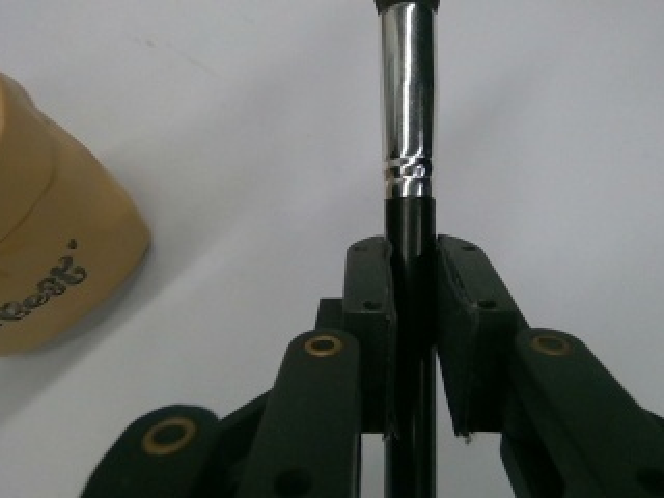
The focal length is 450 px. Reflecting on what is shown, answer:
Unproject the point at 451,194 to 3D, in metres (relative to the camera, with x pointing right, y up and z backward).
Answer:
(0.049, 0.023, -0.182)

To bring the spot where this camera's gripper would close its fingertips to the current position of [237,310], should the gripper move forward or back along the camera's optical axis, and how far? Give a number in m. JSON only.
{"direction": "forward", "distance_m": 0.064}

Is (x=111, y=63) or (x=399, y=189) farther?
(x=111, y=63)

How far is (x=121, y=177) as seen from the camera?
20.5 cm

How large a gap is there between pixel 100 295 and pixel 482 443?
14.6 cm

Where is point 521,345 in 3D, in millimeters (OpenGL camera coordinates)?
(30, -15, -69)

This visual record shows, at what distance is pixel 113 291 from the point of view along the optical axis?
17.6 cm

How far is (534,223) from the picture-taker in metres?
0.173

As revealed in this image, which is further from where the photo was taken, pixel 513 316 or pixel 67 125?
pixel 67 125

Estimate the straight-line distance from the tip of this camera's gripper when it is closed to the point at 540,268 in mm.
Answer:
82

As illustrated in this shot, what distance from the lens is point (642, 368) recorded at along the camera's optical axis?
0.149 meters

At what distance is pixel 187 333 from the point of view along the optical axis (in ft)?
0.577

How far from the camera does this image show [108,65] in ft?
0.751

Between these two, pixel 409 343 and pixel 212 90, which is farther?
pixel 212 90

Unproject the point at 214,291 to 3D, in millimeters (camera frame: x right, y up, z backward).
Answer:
(-45, -17, -180)

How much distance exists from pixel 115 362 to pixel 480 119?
0.582 ft

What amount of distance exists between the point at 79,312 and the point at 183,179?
0.067m

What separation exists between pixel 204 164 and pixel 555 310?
0.155m

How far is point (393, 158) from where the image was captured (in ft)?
0.293

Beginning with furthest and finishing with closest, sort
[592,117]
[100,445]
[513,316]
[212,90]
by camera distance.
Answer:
[212,90]
[592,117]
[100,445]
[513,316]

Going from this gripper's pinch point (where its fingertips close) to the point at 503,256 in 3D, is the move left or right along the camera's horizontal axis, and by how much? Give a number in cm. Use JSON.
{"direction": "right", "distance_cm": 4.8}

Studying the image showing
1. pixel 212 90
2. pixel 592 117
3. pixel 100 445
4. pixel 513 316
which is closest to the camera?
pixel 513 316

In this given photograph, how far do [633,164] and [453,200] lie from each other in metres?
0.077

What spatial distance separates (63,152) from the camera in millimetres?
143

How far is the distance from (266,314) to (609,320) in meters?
0.127

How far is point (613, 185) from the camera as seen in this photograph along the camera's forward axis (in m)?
0.174

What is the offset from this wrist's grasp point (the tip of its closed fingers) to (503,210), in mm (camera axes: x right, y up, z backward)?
(51, 23, -64)
